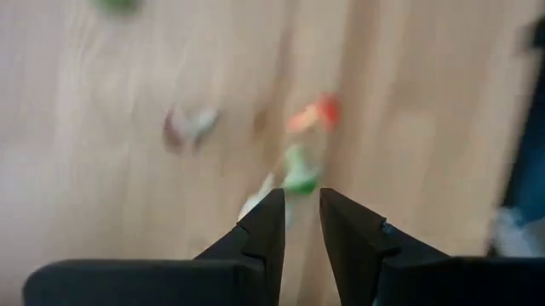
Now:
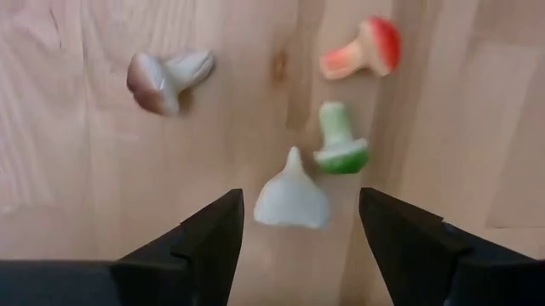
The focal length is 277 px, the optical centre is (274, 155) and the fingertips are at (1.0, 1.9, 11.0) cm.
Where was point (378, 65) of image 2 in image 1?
[325, 125]
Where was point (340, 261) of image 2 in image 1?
[299, 265]
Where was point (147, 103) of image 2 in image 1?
[176, 145]
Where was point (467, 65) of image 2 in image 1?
[388, 126]
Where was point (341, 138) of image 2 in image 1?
[301, 169]
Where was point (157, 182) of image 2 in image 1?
[171, 200]
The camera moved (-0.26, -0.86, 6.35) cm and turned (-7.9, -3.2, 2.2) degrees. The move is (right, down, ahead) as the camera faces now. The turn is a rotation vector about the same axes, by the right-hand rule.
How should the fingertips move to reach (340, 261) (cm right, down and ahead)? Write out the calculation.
In image 1: (299, 265)
Lens distortion: small
Without the rotation = (299, 265) rotated by (7.9, 3.2, -2.2) degrees = (317, 222)
Disparity in y = 222 − 261 = -39 px
Pixels from centre = 222 − 155 = 67 px
Depth = (focal length × move down − pixels from centre × move ahead) / disparity = (277 × (-0.86) − 67 × 6.35) / (-39) = (-238.22 − 425.45) / (-39) = -663.67 / (-39) = 17.0 cm
Right of the camera = (x − centre x) × depth / focal length = (340 − 274) × 17.0 / 277 = 4.1 cm
Down from the camera = (y − centre y) × depth / focal length = (261 − 155) × 17.0 / 277 = 6.5 cm
From the fingertips = (right, down, depth) − fingertips = (4.1, 6.5, 17.0) − (1.0, 1.9, 11.0) = (3.1, 4.6, 6.0) cm
Is that point where the fingertips would close? no
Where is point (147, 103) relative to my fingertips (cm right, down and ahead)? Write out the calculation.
In image 1: (176, 145)
Lens distortion: small
Without the rotation = (176, 145) rotated by (7.9, 3.2, -2.2) degrees = (191, 110)
Disparity in x = 191 − 147 = 44 px
Pixels from centre = 191 − 274 = -83 px
Depth = (focal length × move right − pixels from centre × move ahead) / disparity = (277 × (-0.26) − (-83) × 6.35) / 44 = (-72.02 − (-527.05)) / 44 = 455.03 / 44 = 10.3 cm
Right of the camera = (x − centre x) × depth / focal length = (147 − 274) × 10.3 / 277 = -4.7 cm
Down from the camera = (y − centre y) × depth / focal length = (103 − 155) × 10.3 / 277 = -1.9 cm
From the fingertips = (right, down, depth) − fingertips = (-4.7, -1.9, 10.3) − (1.0, 1.9, 11.0) = (-5.7, -3.8, -0.7) cm
Is that point where the fingertips would close? no
